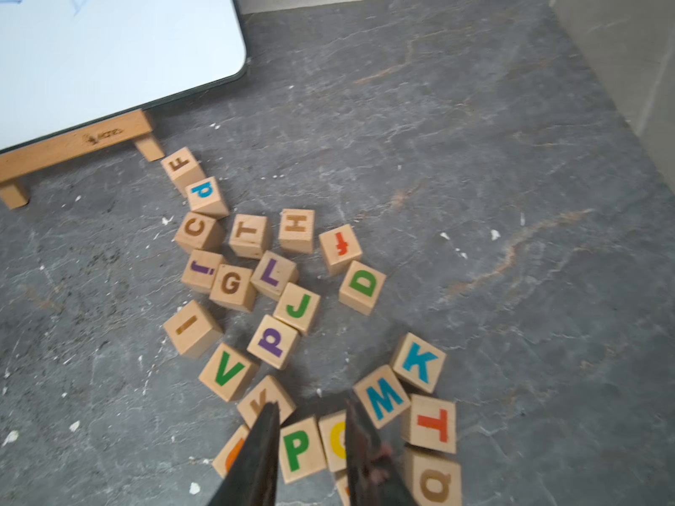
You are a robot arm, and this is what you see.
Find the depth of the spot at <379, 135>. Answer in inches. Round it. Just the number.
13

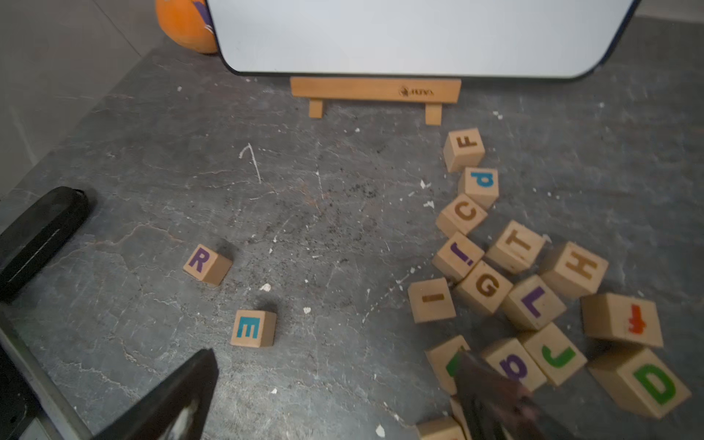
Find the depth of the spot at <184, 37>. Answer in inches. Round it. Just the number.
15

